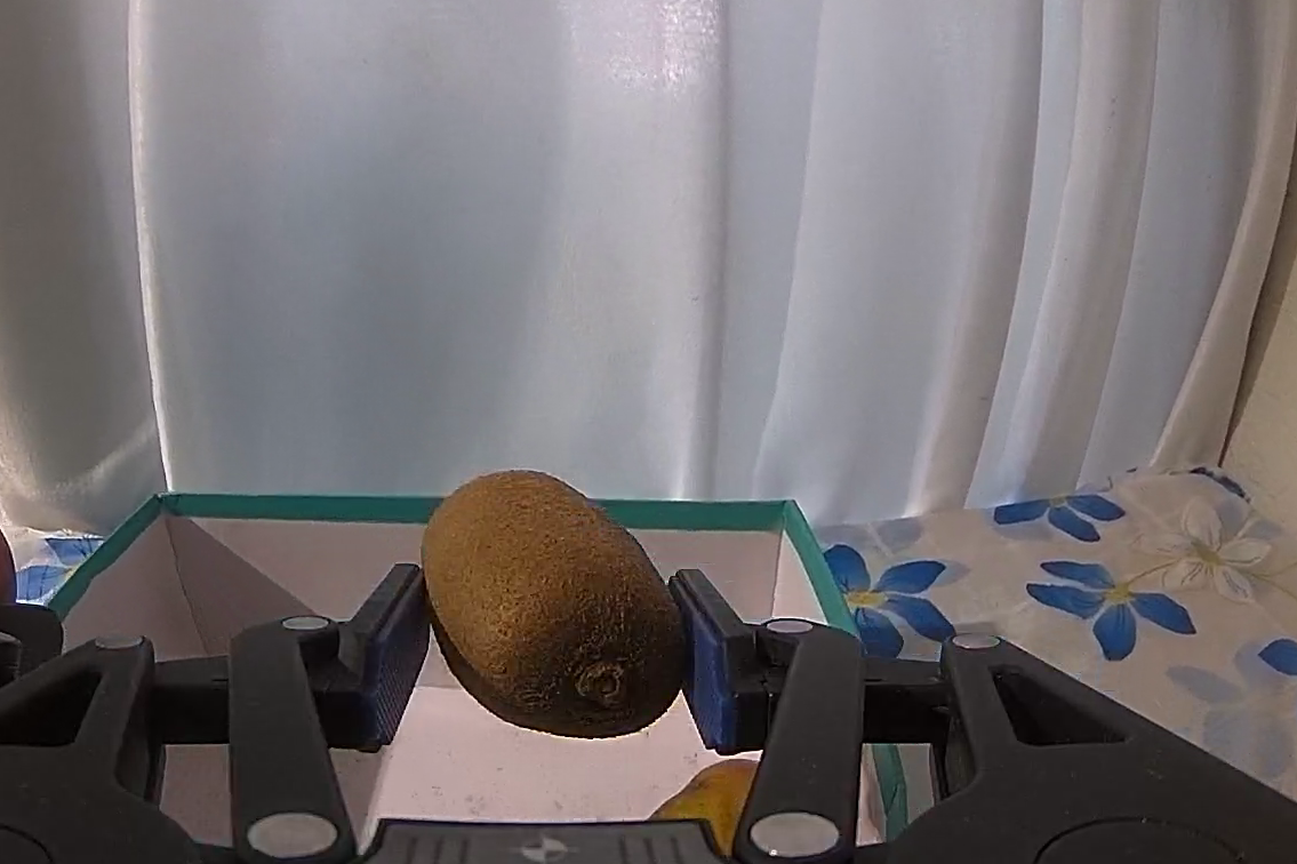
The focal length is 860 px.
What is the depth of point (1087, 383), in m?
0.457
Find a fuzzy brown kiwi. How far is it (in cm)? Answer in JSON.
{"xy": [550, 618], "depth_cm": 11.1}
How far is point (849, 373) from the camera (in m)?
0.454
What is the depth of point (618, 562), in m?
0.118
